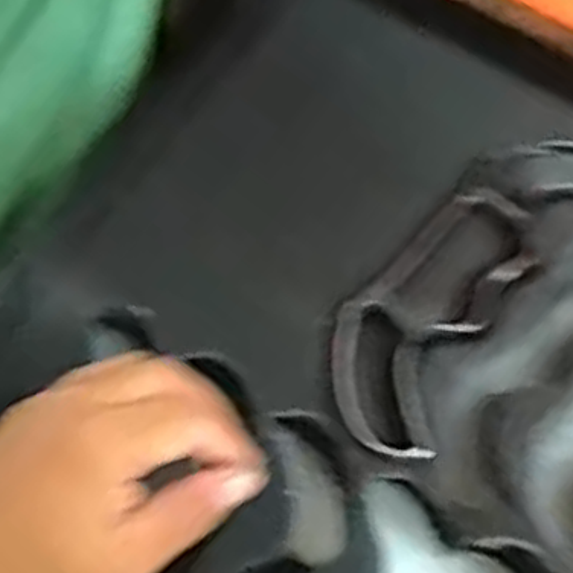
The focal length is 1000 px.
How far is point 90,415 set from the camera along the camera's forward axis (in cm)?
36.7

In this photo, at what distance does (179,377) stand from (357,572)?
0.480ft

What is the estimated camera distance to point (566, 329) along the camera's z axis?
557 mm

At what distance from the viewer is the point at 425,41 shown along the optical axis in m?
0.675

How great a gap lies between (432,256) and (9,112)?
25.5cm

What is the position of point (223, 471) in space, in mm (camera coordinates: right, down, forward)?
(-25, 71, 393)

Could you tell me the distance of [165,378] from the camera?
1.294 ft

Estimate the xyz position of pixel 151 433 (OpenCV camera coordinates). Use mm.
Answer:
(-50, 54, 373)

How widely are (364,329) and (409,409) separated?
0.051 meters

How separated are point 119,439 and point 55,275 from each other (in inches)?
6.36

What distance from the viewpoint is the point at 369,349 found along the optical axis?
0.530 m

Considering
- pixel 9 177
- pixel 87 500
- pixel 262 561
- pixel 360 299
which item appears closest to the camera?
pixel 87 500

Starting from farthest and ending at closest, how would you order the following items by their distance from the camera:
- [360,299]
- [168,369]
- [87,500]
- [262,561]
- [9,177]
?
[9,177], [360,299], [262,561], [168,369], [87,500]

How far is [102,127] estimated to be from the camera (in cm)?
61.7

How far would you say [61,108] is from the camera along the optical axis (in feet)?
1.926

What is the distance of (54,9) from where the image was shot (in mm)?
544

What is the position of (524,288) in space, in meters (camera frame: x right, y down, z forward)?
(0.128, 0.001, 0.558)

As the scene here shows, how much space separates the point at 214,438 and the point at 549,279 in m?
0.247

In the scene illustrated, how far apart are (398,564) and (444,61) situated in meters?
0.344

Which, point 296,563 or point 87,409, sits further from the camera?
point 296,563

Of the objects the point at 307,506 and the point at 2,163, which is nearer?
the point at 307,506

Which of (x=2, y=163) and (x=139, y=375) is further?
(x=2, y=163)

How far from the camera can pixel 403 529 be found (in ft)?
1.668
